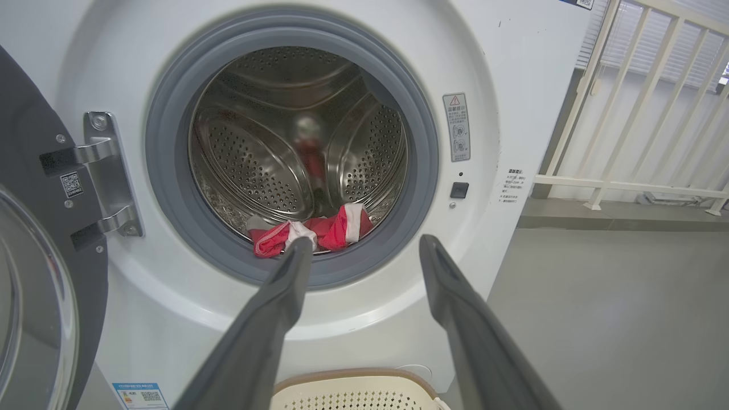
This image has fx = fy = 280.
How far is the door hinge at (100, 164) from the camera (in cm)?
28.9
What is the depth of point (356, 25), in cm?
27.4
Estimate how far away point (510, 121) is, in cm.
32.7
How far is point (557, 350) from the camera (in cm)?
75.8
